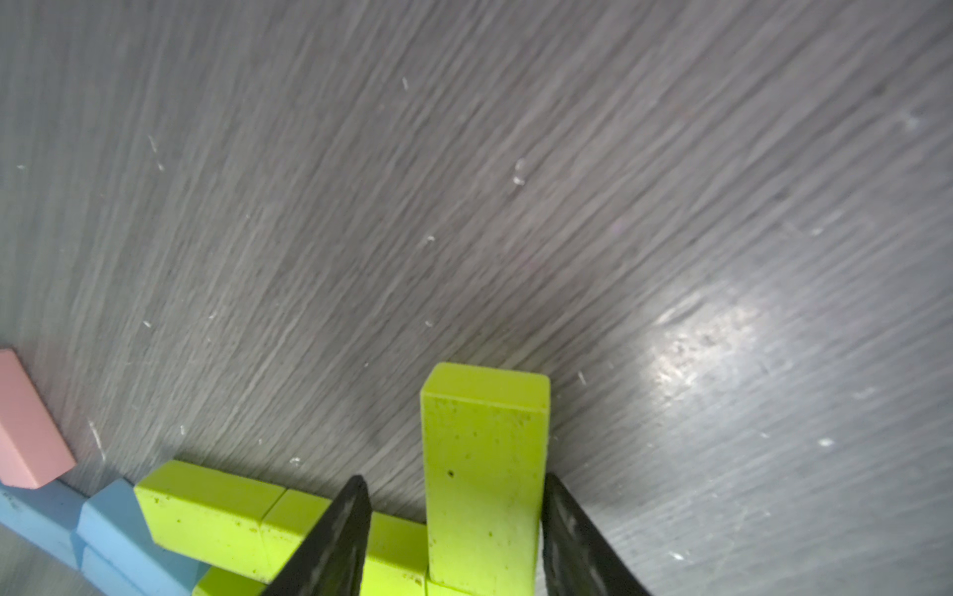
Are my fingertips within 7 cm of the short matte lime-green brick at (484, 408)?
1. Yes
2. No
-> 1
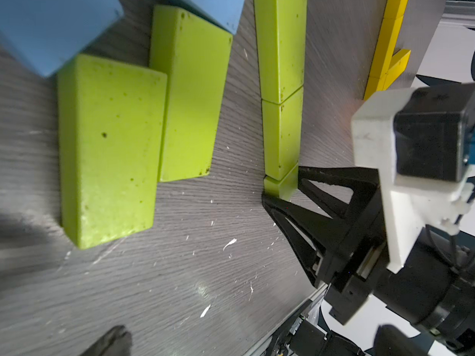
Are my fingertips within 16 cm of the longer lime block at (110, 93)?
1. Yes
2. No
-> 1
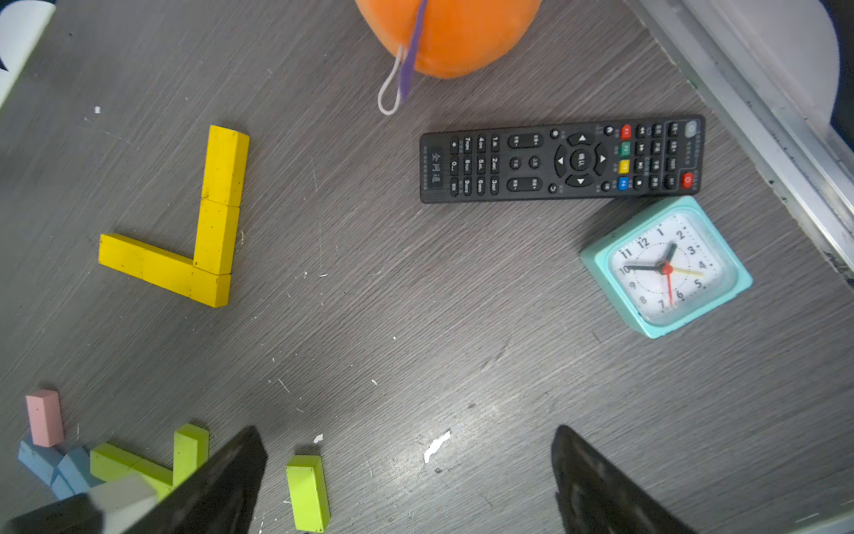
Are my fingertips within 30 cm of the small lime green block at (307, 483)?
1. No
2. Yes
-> 2
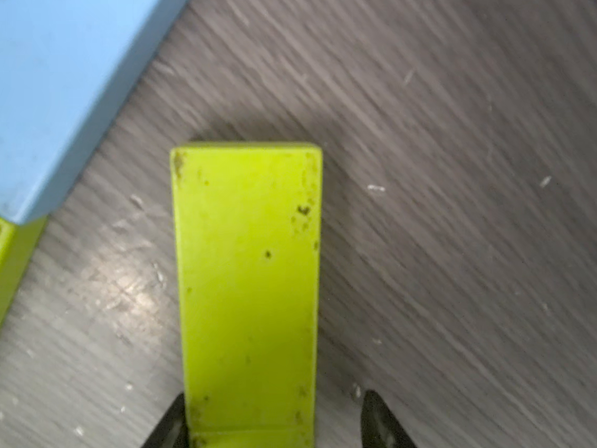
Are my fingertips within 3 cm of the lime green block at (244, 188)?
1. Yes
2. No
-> 2
